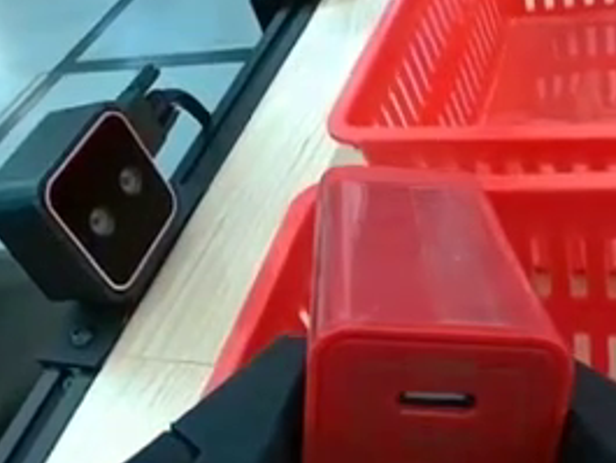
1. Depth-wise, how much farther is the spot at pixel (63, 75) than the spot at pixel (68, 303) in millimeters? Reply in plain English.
The depth gap between the spot at pixel (68, 303) and the farther spot at pixel (63, 75) is 2047 mm.
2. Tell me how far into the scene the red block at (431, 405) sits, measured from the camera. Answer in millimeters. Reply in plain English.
From where the picture was taken, the red block at (431, 405) is about 79 mm away.
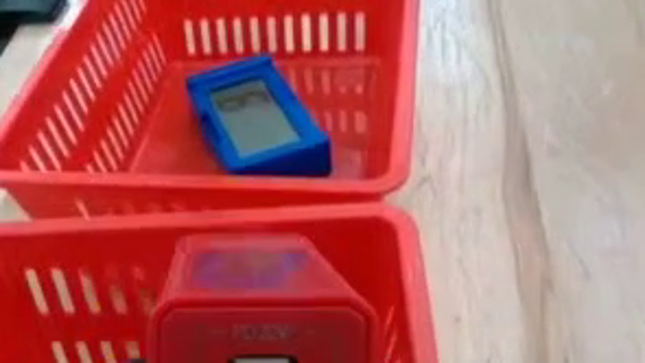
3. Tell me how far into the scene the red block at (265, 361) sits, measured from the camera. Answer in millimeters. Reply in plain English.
From where the picture was taken, the red block at (265, 361) is about 81 mm away.
